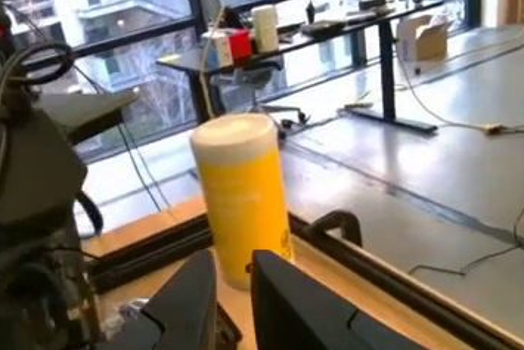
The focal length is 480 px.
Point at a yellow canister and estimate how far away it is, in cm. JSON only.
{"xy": [235, 146], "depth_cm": 55.6}
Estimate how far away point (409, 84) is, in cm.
381.5
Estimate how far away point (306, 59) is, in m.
4.120
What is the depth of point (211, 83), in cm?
271.3
